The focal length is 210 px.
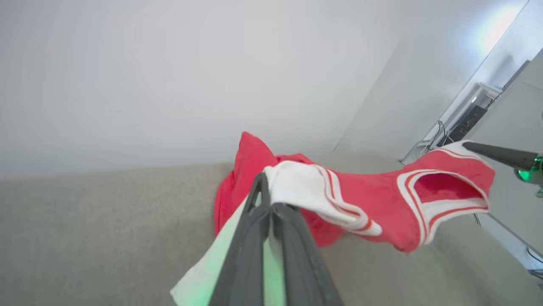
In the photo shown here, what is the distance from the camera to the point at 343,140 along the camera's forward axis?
2.580 feet

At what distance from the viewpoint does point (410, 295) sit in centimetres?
25.1

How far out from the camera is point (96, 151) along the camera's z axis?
0.413 m

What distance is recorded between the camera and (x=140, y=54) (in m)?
0.351

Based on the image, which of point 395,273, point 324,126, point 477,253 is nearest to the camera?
point 395,273

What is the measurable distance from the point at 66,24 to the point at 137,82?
4.77 inches

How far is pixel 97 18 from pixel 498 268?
781 millimetres

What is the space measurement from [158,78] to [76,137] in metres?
0.189

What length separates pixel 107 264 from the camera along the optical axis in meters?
0.192

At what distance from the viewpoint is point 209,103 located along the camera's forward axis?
0.464m

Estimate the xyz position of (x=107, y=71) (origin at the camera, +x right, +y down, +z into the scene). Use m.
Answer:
(-0.272, -0.124, 0.344)

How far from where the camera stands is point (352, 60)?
0.572 metres

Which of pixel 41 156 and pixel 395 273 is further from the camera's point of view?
pixel 41 156

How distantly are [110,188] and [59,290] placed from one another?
0.121m

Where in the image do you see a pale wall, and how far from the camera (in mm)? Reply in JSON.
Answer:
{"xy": [169, 76], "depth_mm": 394}

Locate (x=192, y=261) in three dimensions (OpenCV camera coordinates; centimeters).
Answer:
(-8.0, 11.9, 21.4)

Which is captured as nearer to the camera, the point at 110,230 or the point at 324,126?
the point at 110,230

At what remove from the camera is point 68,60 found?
1.022 feet
